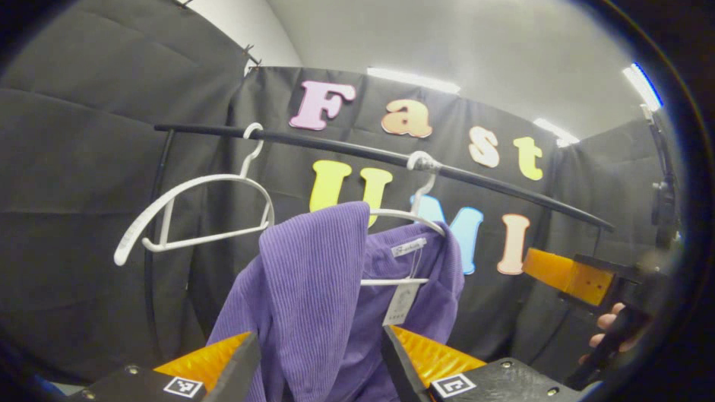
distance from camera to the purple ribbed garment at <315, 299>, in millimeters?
187
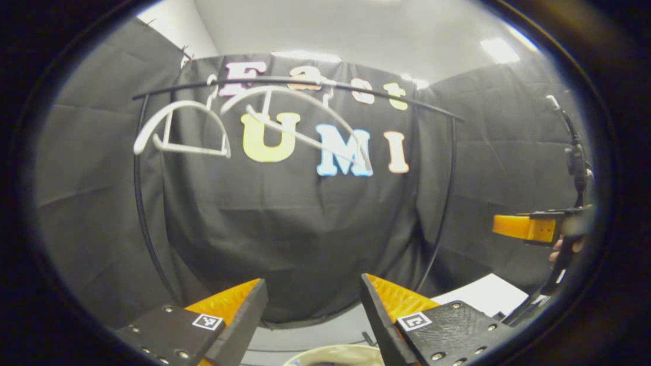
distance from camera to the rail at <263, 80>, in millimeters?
301
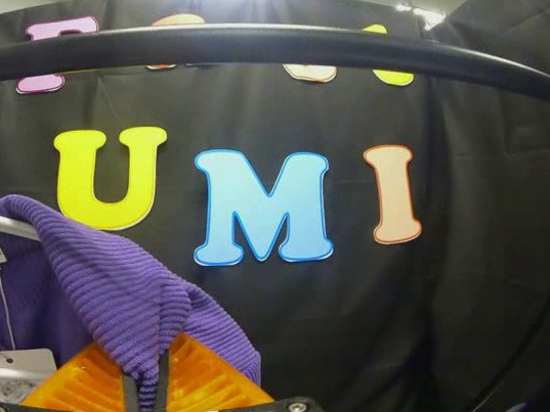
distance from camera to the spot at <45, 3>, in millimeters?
1708
